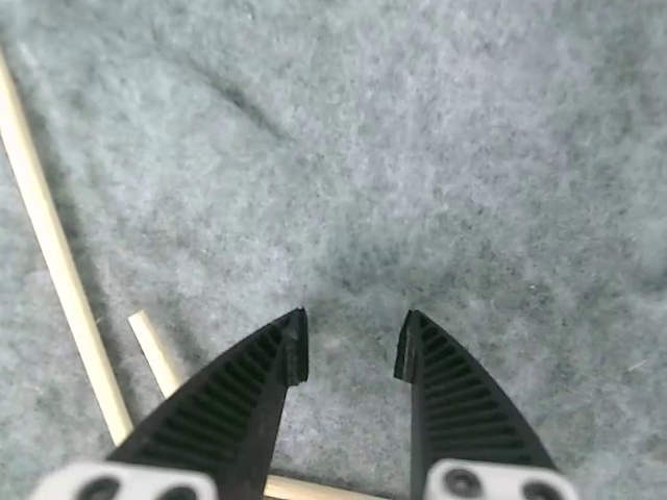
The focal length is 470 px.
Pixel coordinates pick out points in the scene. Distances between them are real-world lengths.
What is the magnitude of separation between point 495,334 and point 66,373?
0.394 feet

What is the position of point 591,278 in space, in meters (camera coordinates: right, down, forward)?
(0.072, 0.009, 0.130)

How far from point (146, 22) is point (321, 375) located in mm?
101

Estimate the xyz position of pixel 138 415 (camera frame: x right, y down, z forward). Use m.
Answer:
(-0.055, 0.048, 0.136)

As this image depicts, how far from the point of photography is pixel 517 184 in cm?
12.4

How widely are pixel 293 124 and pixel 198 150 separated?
0.03 meters

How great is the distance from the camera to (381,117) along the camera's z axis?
0.390 feet

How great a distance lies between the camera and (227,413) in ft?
0.28

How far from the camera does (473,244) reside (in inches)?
5.00

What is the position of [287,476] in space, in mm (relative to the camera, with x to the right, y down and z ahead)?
(-13, 69, 142)

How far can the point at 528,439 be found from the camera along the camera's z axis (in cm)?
8.6

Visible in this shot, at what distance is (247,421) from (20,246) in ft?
0.27

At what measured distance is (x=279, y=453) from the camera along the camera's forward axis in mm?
139

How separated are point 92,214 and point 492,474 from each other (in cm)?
10.8

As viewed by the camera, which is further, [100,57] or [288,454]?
[288,454]

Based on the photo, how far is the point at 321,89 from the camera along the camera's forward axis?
0.383 feet

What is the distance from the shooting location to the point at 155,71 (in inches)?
4.51

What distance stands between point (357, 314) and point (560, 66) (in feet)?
0.27

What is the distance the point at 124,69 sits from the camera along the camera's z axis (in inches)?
4.50

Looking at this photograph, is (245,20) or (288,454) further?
(288,454)
